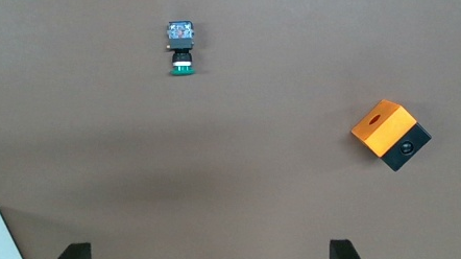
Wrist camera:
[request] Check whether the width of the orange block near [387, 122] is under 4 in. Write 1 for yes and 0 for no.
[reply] 1
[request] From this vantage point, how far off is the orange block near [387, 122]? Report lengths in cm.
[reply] 55.7 cm.
